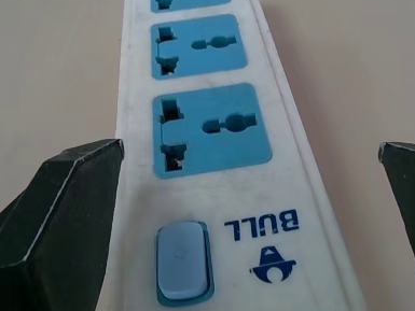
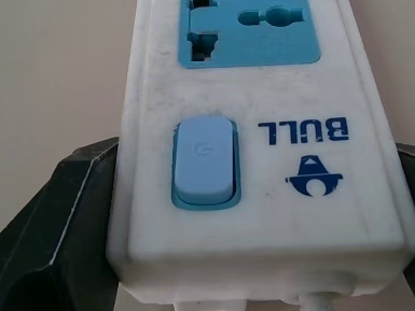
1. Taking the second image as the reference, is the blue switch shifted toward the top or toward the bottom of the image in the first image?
toward the bottom
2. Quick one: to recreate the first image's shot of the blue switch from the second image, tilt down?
no
